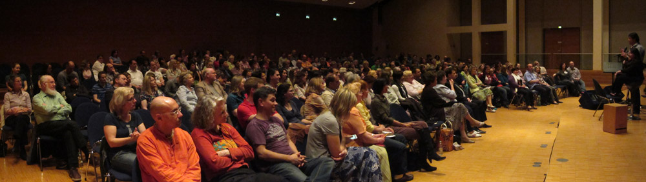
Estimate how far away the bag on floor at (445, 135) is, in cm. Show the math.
Edges: (443, 123), (446, 151)
Actual span: about 36.1 cm
Span in pixels = sqrt((446 - 443)^2 + (151 - 123)^2) = 28 px
Focal length: about 520 px
Depth = focal length * actual span / span in pixels = 520 * 36.1 / 28 = 670.4 cm
